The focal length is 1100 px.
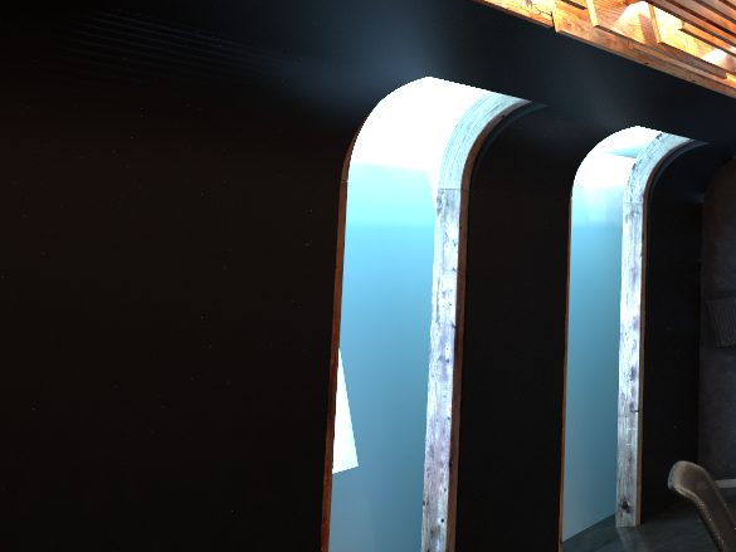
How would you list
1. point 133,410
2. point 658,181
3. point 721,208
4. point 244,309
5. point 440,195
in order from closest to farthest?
point 133,410 < point 244,309 < point 440,195 < point 658,181 < point 721,208

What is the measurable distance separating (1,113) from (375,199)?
15.2 feet

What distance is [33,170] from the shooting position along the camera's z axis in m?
4.21

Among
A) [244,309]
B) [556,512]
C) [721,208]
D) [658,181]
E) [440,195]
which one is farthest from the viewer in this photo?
[721,208]

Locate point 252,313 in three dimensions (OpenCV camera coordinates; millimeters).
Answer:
(-553, 173, 5387)

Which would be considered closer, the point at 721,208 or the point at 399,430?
the point at 399,430

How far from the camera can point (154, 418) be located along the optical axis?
4.90m

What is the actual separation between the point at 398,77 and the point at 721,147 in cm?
549

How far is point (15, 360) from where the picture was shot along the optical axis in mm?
4249

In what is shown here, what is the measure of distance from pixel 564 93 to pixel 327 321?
2007 millimetres

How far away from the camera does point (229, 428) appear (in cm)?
533

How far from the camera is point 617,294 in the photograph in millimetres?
12029

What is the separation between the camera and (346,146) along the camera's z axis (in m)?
5.84

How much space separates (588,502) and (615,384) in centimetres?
151

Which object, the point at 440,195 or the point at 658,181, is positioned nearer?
the point at 440,195

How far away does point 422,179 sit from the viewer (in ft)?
29.8

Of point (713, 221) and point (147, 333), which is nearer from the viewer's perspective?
point (147, 333)

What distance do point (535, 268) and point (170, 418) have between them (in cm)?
369

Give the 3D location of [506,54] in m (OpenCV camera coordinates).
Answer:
(0.69, -1.09, 5.39)

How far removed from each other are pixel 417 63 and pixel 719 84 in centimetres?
233

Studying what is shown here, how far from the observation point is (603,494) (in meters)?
10.7

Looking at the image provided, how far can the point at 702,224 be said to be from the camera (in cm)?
1118

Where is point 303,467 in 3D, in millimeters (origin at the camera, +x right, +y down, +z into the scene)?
(-325, 946, 5845)
